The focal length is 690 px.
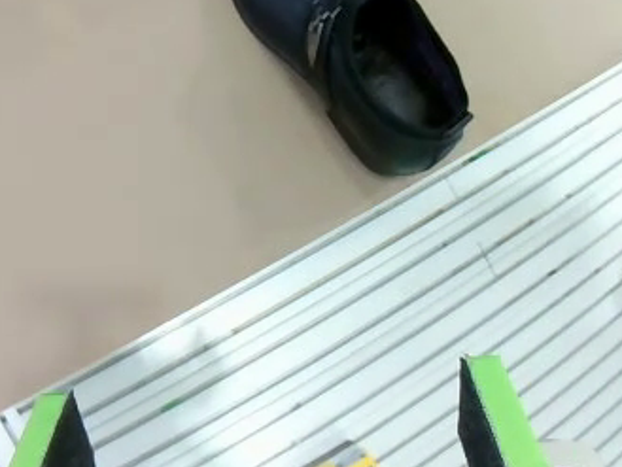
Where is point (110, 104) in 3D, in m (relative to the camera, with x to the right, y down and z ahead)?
(-0.141, -0.091, 0.466)

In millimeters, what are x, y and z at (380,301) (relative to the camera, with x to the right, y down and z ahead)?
(68, 66, 662)

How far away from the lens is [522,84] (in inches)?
22.15

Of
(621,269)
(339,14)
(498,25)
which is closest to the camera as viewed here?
(339,14)

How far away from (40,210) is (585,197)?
574 mm

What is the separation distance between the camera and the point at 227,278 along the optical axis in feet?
1.584

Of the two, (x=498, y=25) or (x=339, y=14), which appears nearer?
(x=339, y=14)

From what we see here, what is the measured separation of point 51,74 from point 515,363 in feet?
1.747

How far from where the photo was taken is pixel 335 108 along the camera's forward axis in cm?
46.8

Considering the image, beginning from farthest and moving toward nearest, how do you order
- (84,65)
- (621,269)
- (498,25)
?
(621,269)
(498,25)
(84,65)

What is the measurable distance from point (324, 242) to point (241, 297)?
94 millimetres

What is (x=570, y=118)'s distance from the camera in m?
0.737

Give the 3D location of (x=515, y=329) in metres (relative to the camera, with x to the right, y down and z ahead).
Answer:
(0.216, 0.103, 0.702)

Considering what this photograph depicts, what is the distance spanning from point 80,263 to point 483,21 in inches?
14.99

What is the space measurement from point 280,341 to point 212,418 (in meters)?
0.096

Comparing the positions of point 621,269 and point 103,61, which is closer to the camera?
point 103,61

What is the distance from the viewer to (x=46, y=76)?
17.87 inches

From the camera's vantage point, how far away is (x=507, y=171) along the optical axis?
709mm

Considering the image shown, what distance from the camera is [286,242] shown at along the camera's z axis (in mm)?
496

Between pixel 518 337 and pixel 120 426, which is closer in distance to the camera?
pixel 120 426

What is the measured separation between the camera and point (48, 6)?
45.7cm

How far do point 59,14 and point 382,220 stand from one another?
35.8 centimetres

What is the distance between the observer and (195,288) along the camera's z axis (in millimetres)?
476
